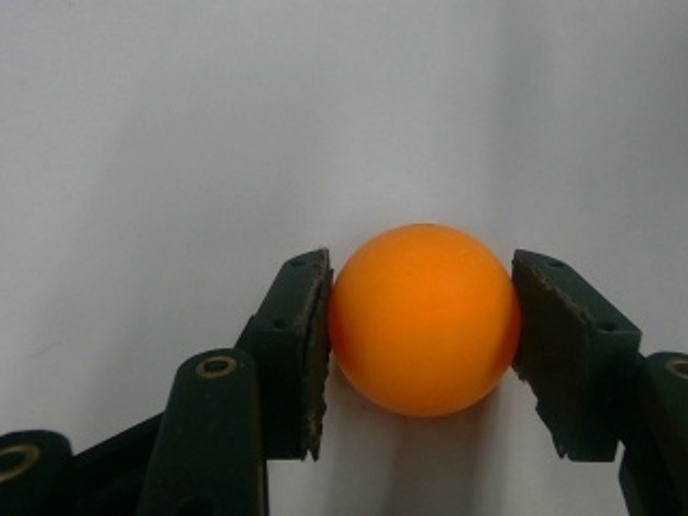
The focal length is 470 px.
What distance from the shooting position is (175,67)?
0.16 metres

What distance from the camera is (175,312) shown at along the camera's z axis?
12.6 cm

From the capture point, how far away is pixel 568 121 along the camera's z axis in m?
0.14

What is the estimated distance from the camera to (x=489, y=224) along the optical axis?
5.03 inches

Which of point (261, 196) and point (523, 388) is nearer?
point (523, 388)

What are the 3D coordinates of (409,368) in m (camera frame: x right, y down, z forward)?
(0.011, 0.018, 0.074)

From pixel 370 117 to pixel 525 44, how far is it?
2.31 inches

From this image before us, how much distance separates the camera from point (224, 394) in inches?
2.44

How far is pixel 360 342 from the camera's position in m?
0.08

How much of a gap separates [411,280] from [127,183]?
0.10 meters

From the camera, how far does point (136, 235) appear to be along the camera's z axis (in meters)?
0.14

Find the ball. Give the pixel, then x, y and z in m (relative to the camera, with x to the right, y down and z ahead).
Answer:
(424, 319), at (0.013, 0.010, 0.072)

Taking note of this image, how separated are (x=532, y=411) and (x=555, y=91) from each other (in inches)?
3.85

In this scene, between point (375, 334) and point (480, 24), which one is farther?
point (480, 24)

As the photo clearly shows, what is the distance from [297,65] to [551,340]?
12.0 cm

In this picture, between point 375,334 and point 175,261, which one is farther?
point 175,261

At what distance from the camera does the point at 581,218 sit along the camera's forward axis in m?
0.13

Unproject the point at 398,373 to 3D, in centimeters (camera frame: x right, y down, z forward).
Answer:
(0.9, 1.8, 7.5)
